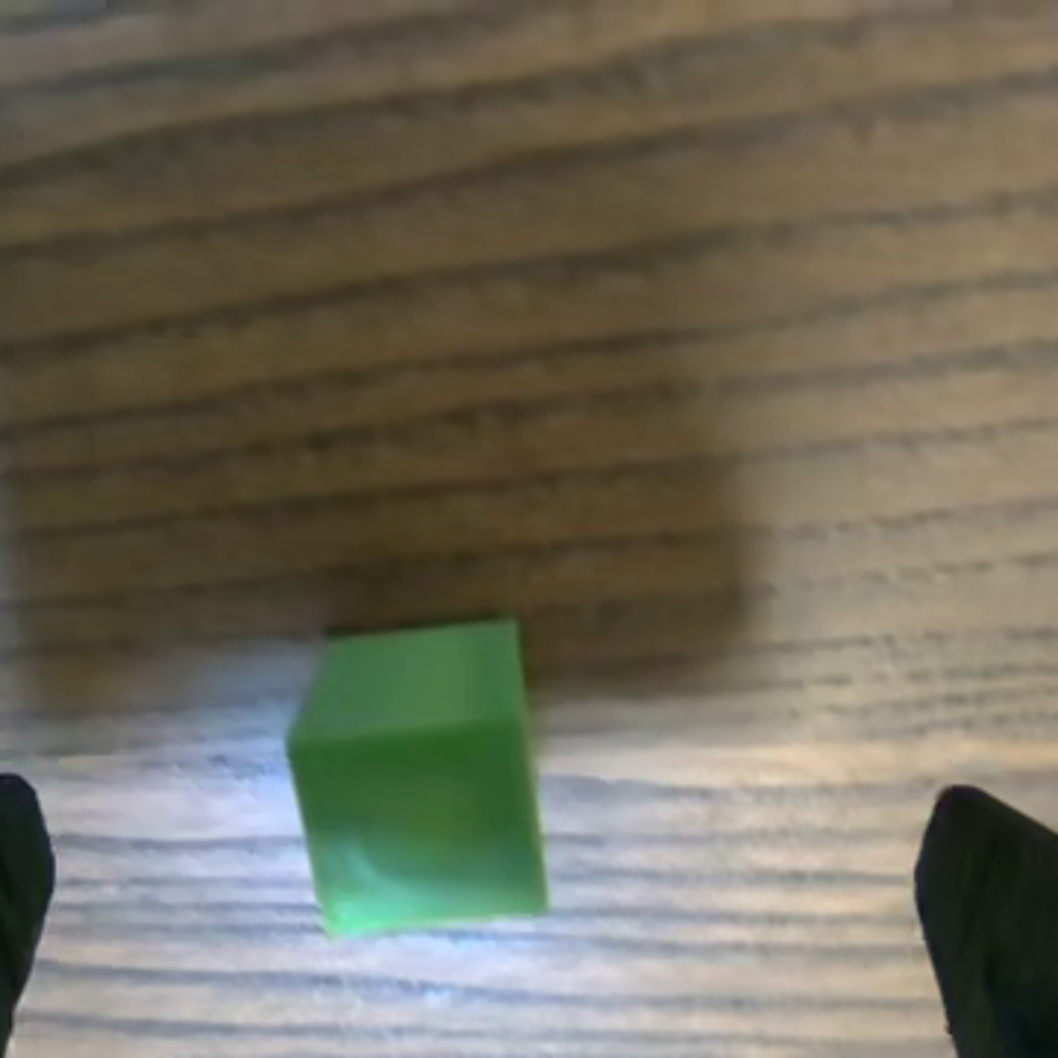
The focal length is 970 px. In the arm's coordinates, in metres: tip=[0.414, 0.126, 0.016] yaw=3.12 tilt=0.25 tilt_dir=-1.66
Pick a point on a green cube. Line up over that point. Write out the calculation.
Green cube: at (418, 777)
Where the gripper would land: (479, 806)
Gap right in the image ≈ -0.007 m
Gap up in the image ≈ 0.004 m
Image right, in the arm's axes = (cos(yaw), sin(yaw)) = (cos(3.12), sin(3.12)) = (-1.000, 0.022)
Image up, in the arm's axes = (-sin(yaw), cos(yaw)) = (-0.022, -1.000)
Move = gap right × image right + gap up × image up = -0.007 × (-1.000, 0.022) + 0.004 × (-0.022, -1.000) = (0.007, -0.004) m
Goal = tip + move = (0.414, 0.126) + (0.007, -0.004) = (0.421, 0.122) m
Distance to move = √(0.007² + (-0.004)²) = 0.008 m
Lined up before the move (within 0.02 m)? 0.008 < 0.02, so yes
